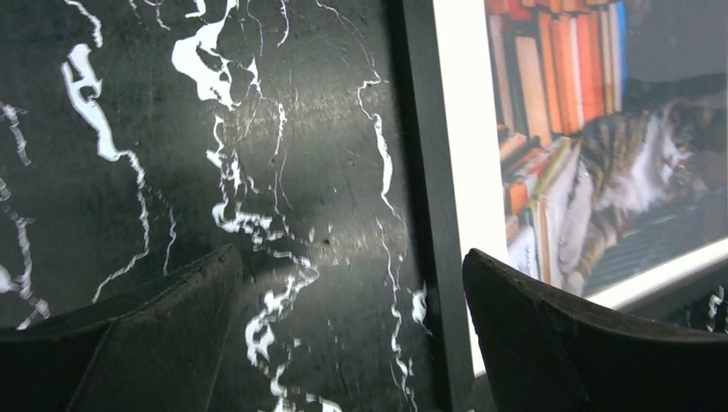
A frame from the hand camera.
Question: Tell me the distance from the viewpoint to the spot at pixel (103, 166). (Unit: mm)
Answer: About 173mm

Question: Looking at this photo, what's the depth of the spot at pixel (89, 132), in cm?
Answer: About 16.9cm

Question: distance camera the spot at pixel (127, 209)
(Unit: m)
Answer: About 0.178m

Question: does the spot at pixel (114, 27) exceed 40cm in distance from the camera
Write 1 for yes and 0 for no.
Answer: 0

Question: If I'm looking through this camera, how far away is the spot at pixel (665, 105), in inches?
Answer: About 13.0in

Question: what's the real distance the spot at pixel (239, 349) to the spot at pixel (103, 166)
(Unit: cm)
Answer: About 11.8cm

